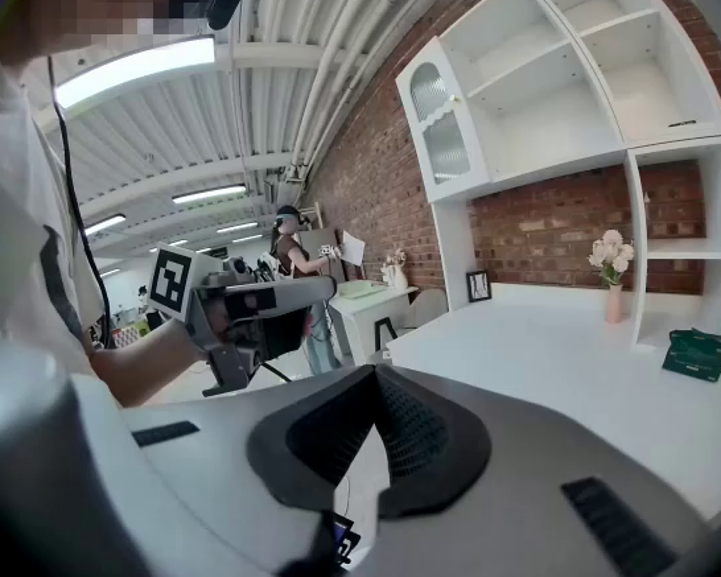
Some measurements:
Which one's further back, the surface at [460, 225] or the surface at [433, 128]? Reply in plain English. Between the surface at [460, 225] and the surface at [433, 128], the more distant from the lens is the surface at [460, 225].
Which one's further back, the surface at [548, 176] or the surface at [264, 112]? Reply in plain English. Between the surface at [548, 176] and the surface at [264, 112], the more distant from the lens is the surface at [264, 112].
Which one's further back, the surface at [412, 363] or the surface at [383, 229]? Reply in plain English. Between the surface at [412, 363] and the surface at [383, 229], the more distant from the lens is the surface at [383, 229].
